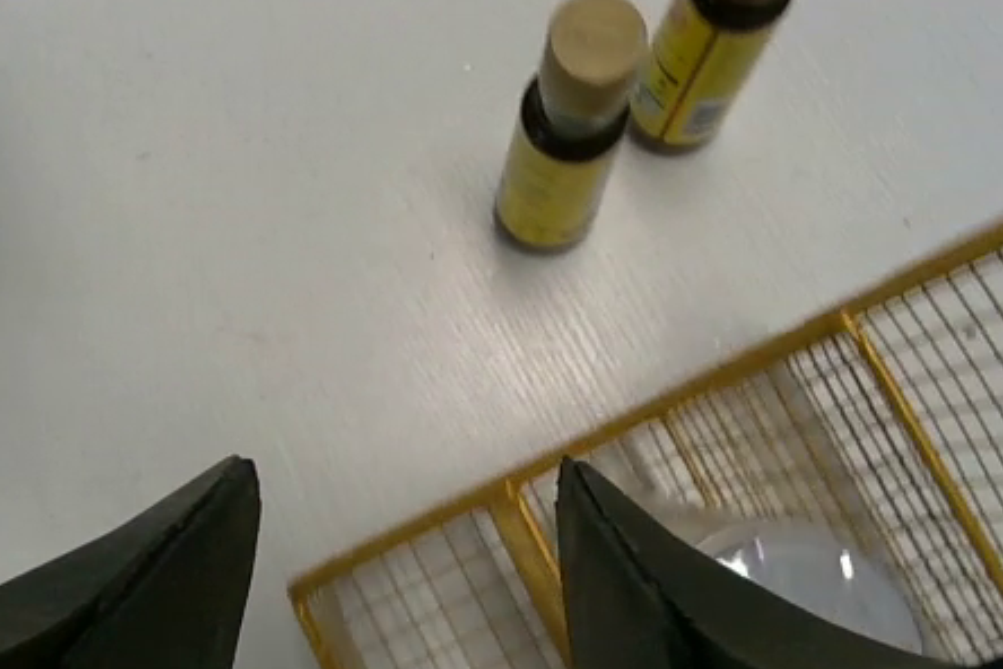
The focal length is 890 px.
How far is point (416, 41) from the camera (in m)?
0.406
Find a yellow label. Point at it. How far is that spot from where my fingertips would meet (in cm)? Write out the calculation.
Where the fingertips would meet: pixel (405, 480), depth ≈ 14.9 cm
Yellow label: pixel (550, 197), depth ≈ 32.4 cm
Ahead = object depth - fingertip depth = 32.4 - 14.9 = 17.5 cm
Right of the fingertips ≈ 4.5 cm
Down from the fingertips ≈ -8.4 cm
Straight-line distance = √(ahead² + right² + down²) = √(17.5² + 4.5² + (-8.4)²) = 19.9 cm
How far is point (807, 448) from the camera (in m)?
0.376
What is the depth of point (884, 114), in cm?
39.8
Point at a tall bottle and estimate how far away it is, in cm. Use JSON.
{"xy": [730, 1], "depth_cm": 29.0}
